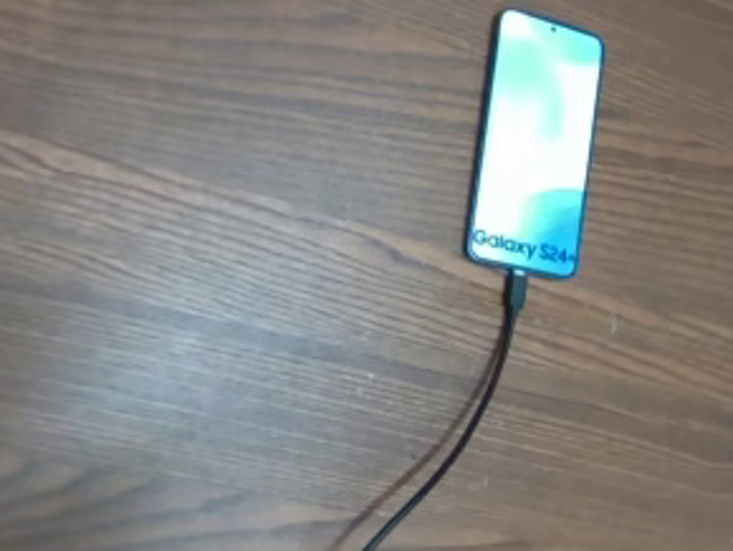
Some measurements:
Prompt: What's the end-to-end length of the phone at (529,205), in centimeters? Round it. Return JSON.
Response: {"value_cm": 15}

